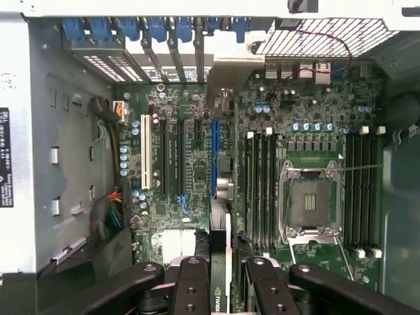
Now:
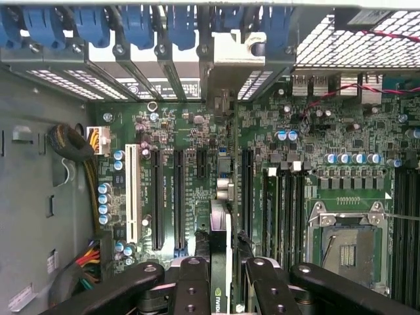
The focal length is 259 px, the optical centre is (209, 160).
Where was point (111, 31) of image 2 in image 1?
[140, 30]
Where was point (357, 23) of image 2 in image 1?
[286, 26]
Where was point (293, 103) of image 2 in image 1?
[267, 85]
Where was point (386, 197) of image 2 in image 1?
[339, 157]
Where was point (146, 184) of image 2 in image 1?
[155, 147]
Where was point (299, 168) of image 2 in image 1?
[271, 133]
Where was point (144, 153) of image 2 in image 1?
[154, 122]
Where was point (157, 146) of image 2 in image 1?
[164, 117]
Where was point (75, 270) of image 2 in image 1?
[107, 200]
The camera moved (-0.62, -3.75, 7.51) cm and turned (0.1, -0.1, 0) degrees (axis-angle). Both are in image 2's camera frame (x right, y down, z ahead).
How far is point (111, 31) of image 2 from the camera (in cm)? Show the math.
Same point in image 1: (140, 30)
Lens distortion: small
With the camera's turn undone = (140, 30) rotated by (-0.1, 0.1, 0) degrees = (141, 31)
Parallax in x = 141 - 111 = 30 px
Pixels from centre = 141 - 209 = -68 px
Depth = (focal length * move right - pixels from centre * move ahead) / parallax = (259 * (-0.62) - (-68) * 7.51) / 30 = (-160.58 - (-510.68)) / 30 = 350.1 / 30 = 11.7 cm
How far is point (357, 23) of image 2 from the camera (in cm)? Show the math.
Same point in image 1: (286, 26)
Lens distortion: small
With the camera's turn undone = (286, 26) rotated by (-0.1, 0.1, 0) degrees = (286, 27)
Parallax in x = 286 - 357 = -71 px
Pixels from centre = 286 - 209 = 77 px
Depth = (focal length * move right - pixels from centre * move ahead) / parallax = (259 * (-0.62) - 77 * 7.51) / (-71) = (-160.58 - 578.27) / (-71) = -738.85 / (-71) = 10.4 cm
